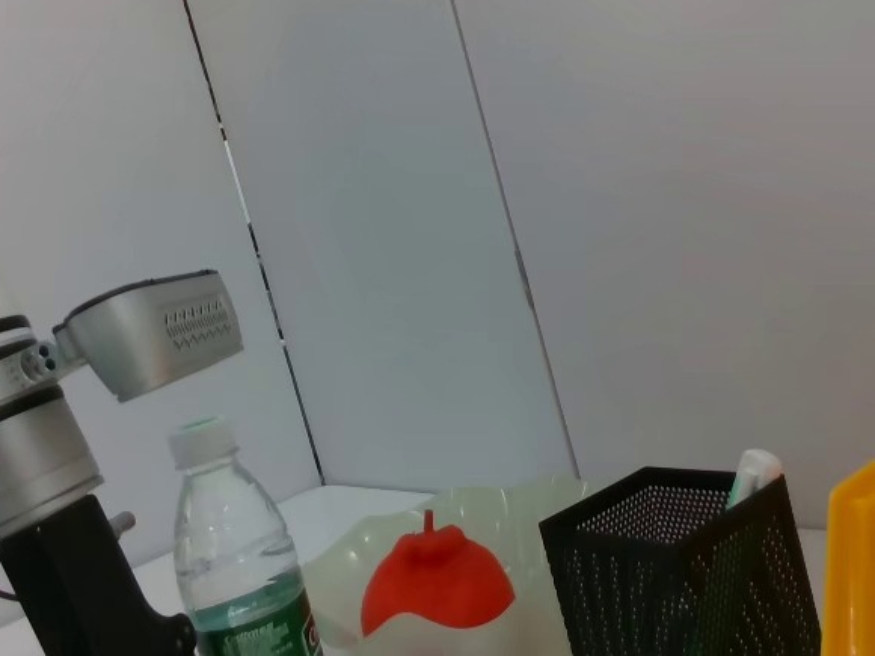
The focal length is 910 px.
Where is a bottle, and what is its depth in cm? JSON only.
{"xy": [236, 558], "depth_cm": 44.4}
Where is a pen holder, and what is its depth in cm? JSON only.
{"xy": [661, 572], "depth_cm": 33.3}
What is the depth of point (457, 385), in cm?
81.2
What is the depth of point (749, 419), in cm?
59.3
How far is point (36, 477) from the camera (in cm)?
38.8
